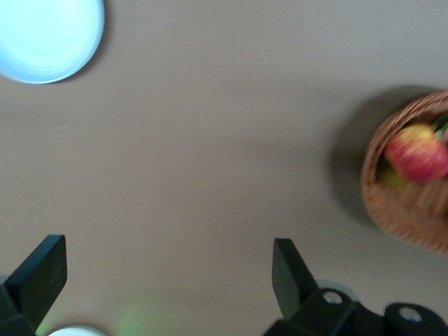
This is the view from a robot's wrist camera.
the apple located at 418,155 lateral offset from jaws: 29.3 cm to the right.
the apple located at 418,155 offset from fingertips along pointing direction: 27.3 cm.
